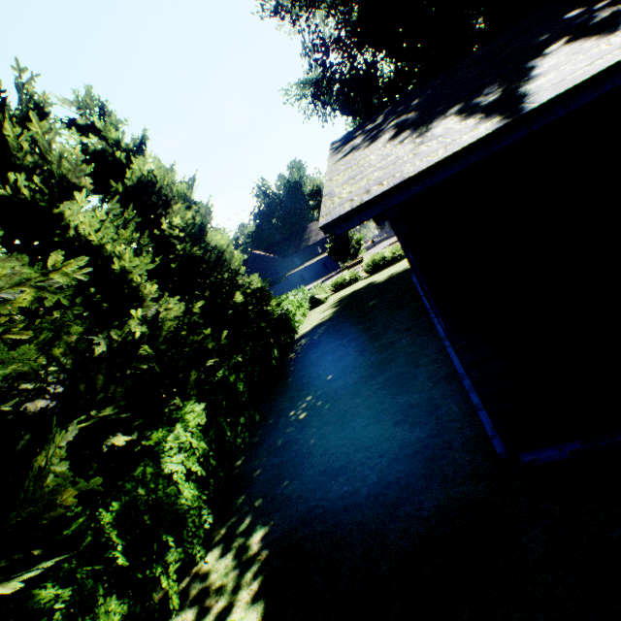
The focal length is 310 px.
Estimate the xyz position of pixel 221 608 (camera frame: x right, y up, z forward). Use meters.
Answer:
(-1.14, -3.83, 3.99)

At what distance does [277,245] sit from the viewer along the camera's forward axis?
2699 inches

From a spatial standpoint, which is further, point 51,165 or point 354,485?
point 51,165

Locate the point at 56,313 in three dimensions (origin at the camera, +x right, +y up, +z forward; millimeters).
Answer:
(-5372, -72, 6574)

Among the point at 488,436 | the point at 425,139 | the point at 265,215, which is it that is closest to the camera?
the point at 425,139

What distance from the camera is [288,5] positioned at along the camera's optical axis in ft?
68.5

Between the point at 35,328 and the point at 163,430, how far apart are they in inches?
130

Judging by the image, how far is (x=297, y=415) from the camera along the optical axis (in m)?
8.23

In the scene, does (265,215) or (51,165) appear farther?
(265,215)

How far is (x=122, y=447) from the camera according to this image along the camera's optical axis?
855cm

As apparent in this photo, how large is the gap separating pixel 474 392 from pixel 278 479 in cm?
394

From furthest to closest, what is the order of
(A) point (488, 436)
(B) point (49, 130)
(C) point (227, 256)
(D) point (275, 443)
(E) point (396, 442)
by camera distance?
(C) point (227, 256) → (B) point (49, 130) → (D) point (275, 443) → (E) point (396, 442) → (A) point (488, 436)

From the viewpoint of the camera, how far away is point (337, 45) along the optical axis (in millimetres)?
19969

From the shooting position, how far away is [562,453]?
354cm

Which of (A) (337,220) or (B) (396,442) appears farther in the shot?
(B) (396,442)

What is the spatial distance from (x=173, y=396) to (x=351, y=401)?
4889 millimetres

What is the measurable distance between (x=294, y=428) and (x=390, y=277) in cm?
1645

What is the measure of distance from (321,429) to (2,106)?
1090 cm

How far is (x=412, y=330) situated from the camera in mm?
10000

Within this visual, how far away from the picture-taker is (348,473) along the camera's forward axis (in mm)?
5211

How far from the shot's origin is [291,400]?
944 centimetres

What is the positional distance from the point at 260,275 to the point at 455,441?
6365 cm

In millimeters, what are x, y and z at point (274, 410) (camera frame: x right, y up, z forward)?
(-1092, -3015, 9320)
